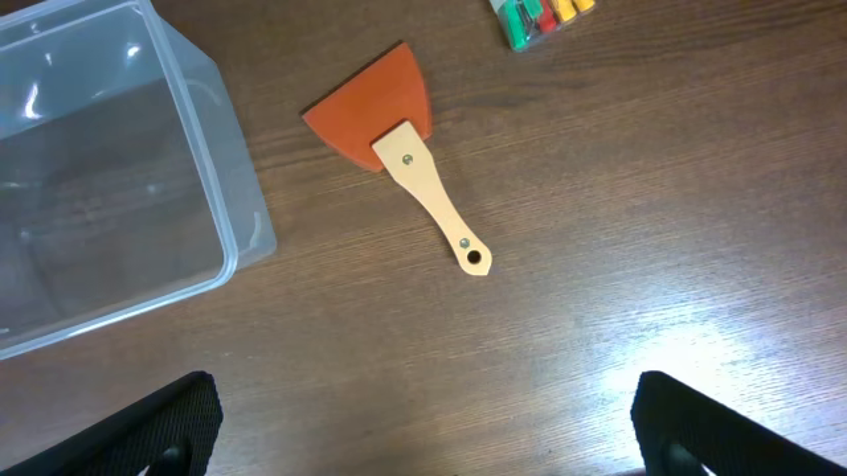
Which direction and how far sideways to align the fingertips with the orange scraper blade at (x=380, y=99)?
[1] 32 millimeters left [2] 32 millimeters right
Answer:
1
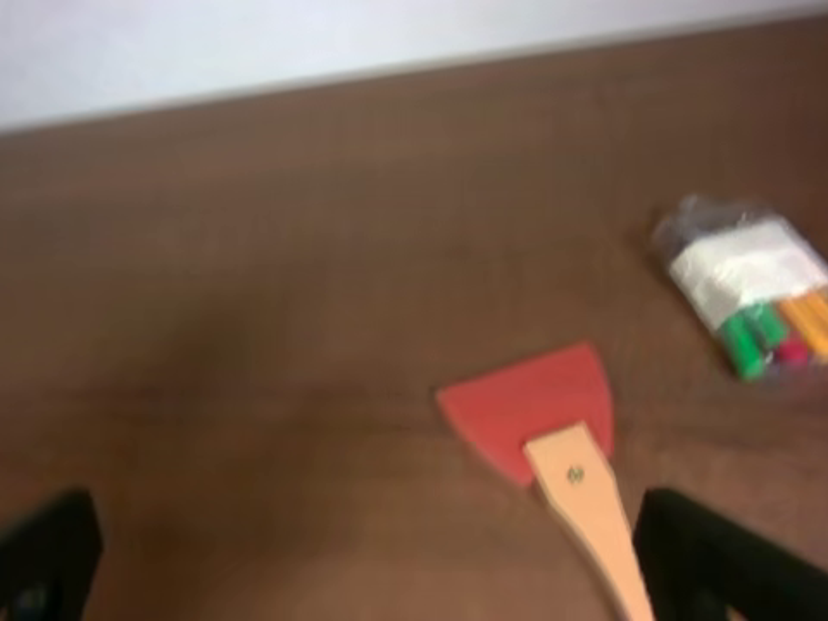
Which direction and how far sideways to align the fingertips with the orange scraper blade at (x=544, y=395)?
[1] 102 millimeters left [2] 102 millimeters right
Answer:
2
